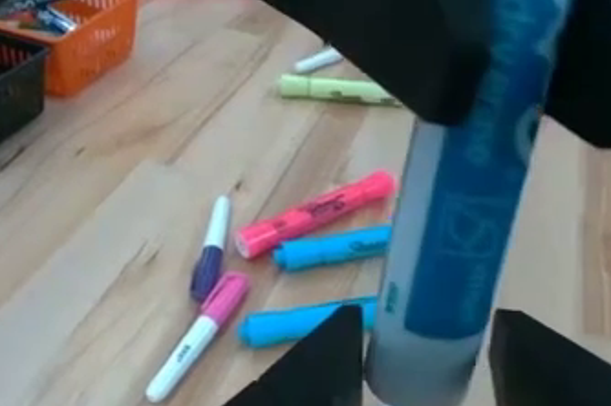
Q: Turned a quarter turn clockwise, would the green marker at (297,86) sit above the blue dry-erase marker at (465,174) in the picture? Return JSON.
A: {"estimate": "yes"}
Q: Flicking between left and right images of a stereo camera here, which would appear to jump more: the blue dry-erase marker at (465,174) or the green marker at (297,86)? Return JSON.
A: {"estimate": "the blue dry-erase marker"}
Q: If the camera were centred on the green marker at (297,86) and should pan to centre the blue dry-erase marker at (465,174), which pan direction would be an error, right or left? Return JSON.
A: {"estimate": "left"}
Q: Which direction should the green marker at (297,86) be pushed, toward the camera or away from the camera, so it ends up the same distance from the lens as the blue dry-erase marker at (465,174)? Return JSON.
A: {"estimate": "toward the camera"}
